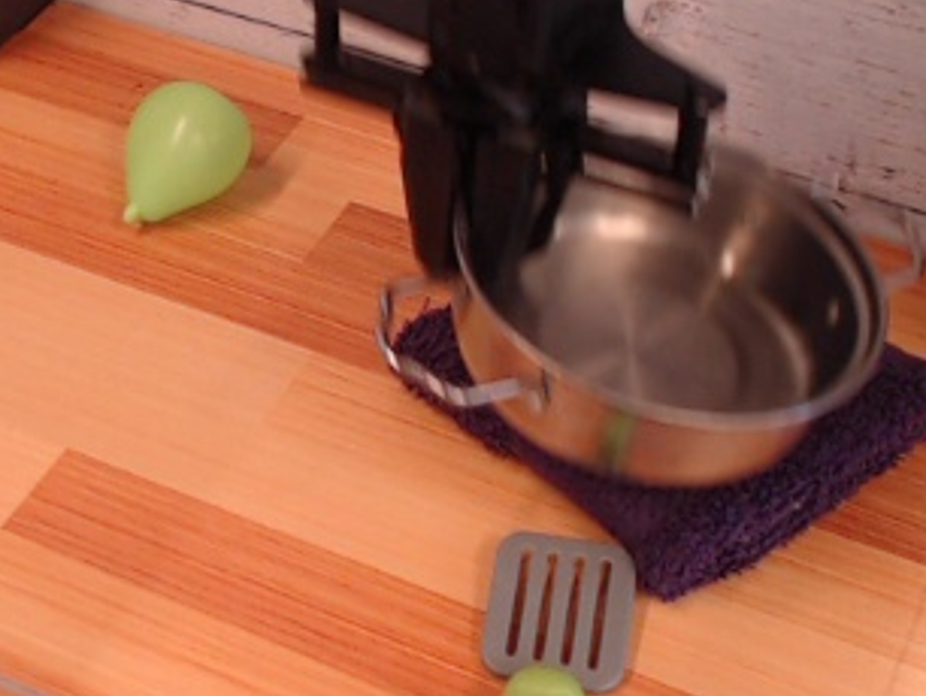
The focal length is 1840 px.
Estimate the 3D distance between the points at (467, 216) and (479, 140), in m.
0.027
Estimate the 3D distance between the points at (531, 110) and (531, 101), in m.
0.002
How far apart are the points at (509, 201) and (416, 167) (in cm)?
2.5
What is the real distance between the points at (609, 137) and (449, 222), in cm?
4.7
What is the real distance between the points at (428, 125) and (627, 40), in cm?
4.9
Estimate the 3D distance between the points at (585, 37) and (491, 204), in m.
0.043
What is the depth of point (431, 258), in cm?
44.8
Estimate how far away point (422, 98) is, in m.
0.421
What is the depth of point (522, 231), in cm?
42.6
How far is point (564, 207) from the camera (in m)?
0.446
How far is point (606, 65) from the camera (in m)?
0.404
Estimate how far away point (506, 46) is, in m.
0.402
